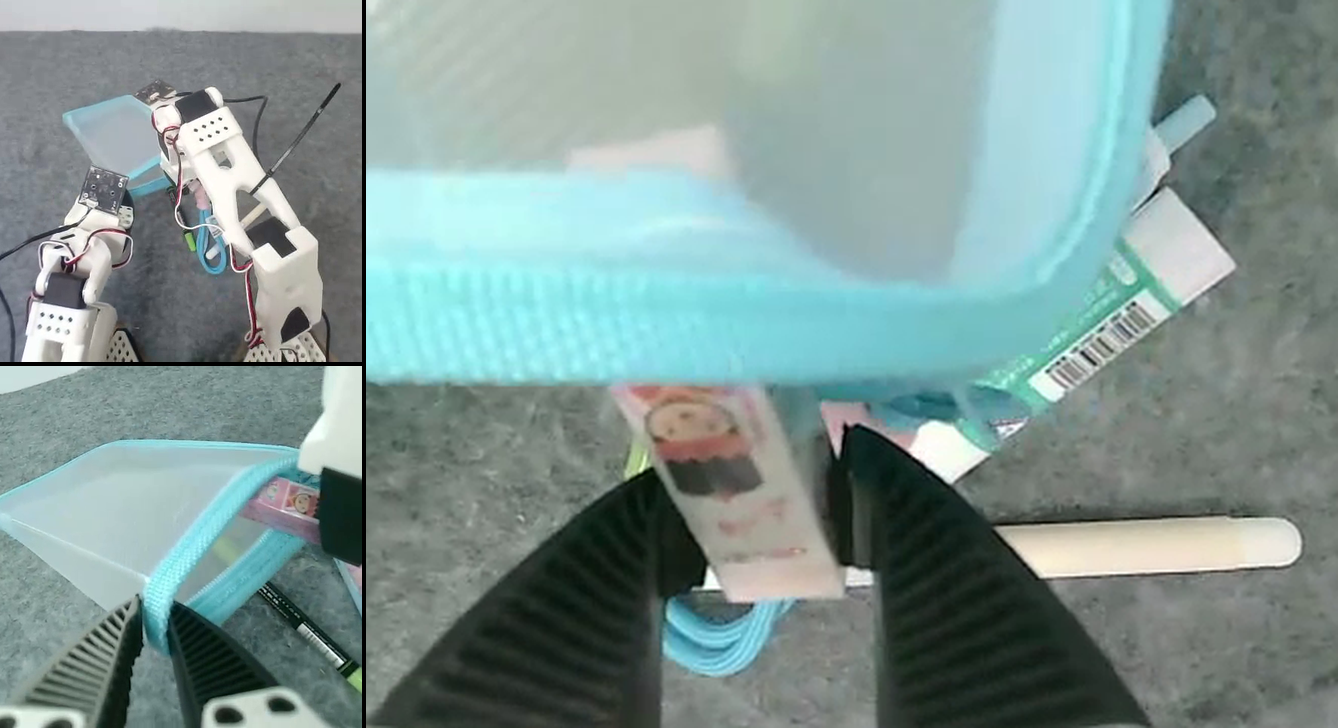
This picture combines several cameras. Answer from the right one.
Could you check if the cream stick at (1147, 545) is closer to the camera than 140 mm?
[A] Yes [B] No
[B]

Are the camera and the pink block at (723, 485) separated by more than 51 mm?
[A] Yes [B] No
[A]

Tell me the distance from the viewpoint to the white tube at (1126, 298).
[A] 168 mm [B] 266 mm
[A]

What depth would a depth sensor at the camera report for point (1314, 593)?
[A] 95 mm [B] 144 mm [C] 62 mm [D] 221 mm
[D]

Say the depth of point (1065, 378).
[A] 386 mm [B] 177 mm [C] 81 mm
[B]

